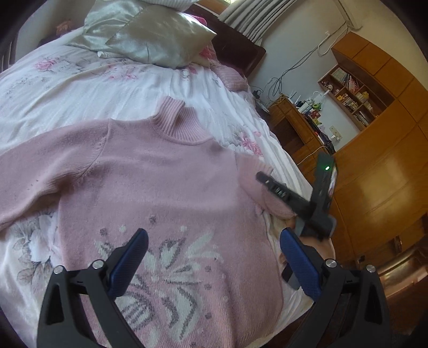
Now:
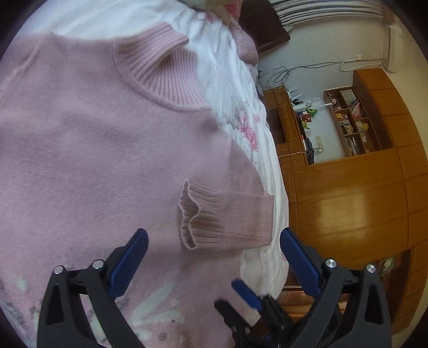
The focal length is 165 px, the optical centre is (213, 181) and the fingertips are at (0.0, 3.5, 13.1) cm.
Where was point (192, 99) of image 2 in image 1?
[200, 136]
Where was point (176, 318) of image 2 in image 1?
[217, 257]
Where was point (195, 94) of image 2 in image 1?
[201, 133]
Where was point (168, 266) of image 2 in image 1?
[208, 221]
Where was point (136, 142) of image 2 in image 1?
[179, 163]
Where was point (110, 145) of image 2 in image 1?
[166, 166]
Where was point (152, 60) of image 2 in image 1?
[170, 123]
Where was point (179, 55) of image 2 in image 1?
[183, 113]
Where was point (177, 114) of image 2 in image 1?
[194, 147]
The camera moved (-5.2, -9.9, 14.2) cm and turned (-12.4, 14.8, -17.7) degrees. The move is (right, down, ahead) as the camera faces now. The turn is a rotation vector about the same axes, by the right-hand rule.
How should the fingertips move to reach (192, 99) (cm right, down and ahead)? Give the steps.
Same point in image 1: (200, 136)
Lens distortion: too large to triangulate
Depth ~ 21.9 cm
Right of the camera ~ -3.1 cm
Down from the camera ~ -12.0 cm
From the fingertips = (right, down, depth) - fingertips = (-3.1, -12.0, 21.9) - (0.0, 3.5, 13.1) = (-3.1, -15.5, 8.8) cm
Between the fingers? no
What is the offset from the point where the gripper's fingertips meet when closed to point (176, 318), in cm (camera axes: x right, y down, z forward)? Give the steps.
Same point in image 1: (217, 257)
Lens distortion: too large to triangulate
Depth ~ 14.1 cm
Right of the camera ~ -4.4 cm
Down from the camera ~ 16.2 cm
From the fingertips = (right, down, depth) - fingertips = (-4.4, 16.2, 14.1) - (0.0, 3.5, 13.1) = (-4.4, 12.7, 1.0) cm
Between the fingers? no
